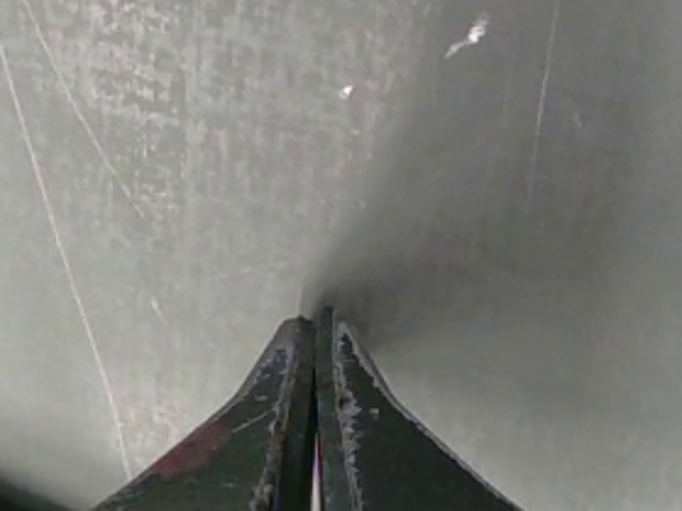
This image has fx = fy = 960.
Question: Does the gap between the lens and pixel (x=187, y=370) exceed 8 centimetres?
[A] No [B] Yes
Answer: B

